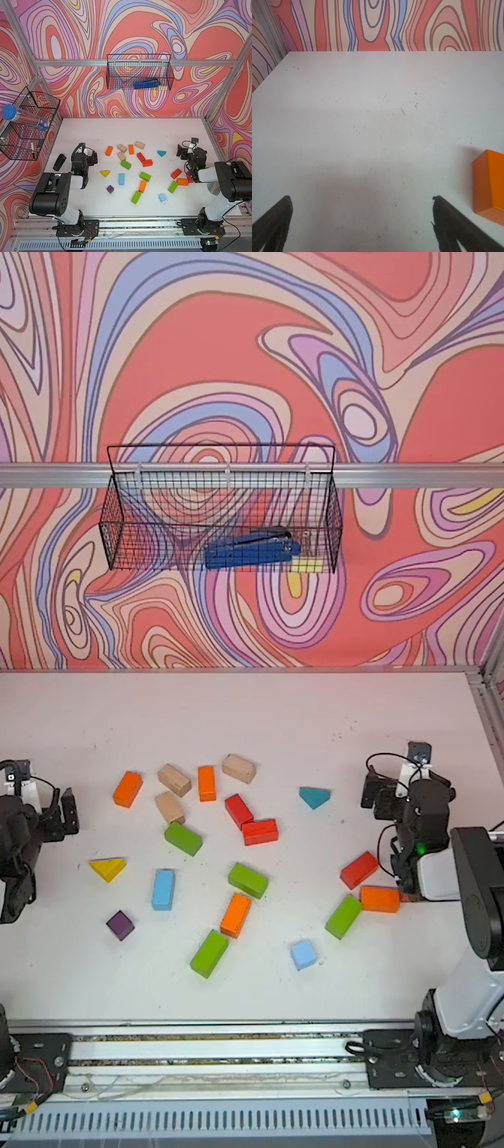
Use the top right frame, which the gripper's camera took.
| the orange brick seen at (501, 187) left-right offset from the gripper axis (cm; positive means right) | +13 |
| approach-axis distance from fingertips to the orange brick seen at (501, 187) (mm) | 30 |
